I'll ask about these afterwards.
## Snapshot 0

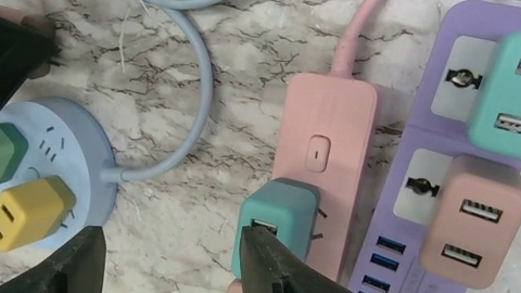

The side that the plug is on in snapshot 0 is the right.
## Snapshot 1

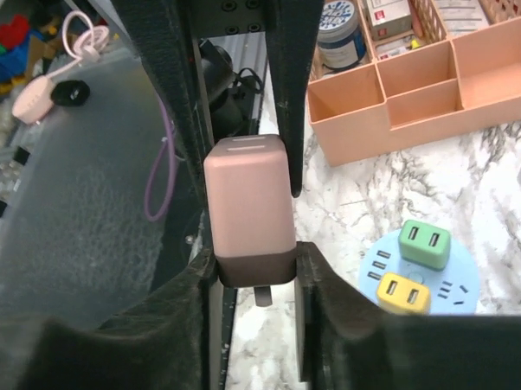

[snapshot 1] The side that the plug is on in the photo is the right.
